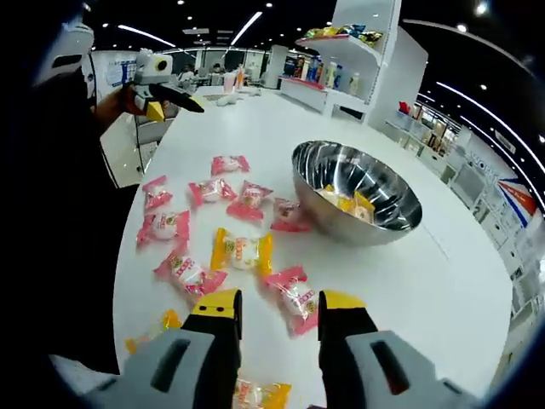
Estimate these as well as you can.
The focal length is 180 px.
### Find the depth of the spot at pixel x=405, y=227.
19.4 cm

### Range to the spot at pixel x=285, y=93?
125.4 cm

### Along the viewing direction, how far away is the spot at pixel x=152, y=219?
19.3 cm

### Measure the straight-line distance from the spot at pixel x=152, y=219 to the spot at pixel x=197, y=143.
26.6 cm

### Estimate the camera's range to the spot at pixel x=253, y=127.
53.5 cm

